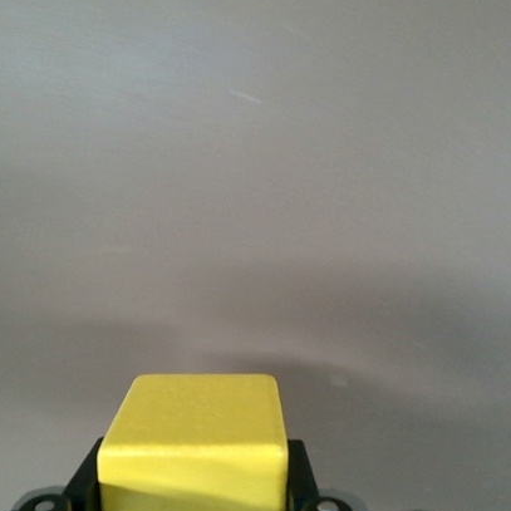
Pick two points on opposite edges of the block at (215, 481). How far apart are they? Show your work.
True size ≈ 4.8 cm
Edges: (99, 481), (285, 481)
Size in pixels = 285 − 99 = 186 px
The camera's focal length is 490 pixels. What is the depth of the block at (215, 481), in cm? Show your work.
Depth = focal length × true size ÷ size in pixels = 490 × 4.8 ÷ 186 = 12.6 cm
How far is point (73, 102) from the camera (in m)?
0.23
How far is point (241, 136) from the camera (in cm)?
22.8
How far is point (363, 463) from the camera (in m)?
0.26
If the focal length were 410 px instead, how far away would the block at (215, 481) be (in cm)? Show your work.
Depth = focal length × true size ÷ size in pixels = 410 × 4.8 ÷ 186 = 10.6 cm
